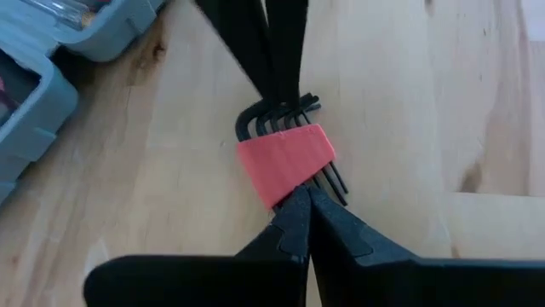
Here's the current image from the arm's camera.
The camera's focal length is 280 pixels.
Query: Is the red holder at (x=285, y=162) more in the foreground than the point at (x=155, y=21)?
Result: Yes
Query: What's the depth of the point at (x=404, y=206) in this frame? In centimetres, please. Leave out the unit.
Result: 10.7
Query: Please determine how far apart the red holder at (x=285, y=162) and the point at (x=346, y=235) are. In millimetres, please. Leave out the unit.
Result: 45
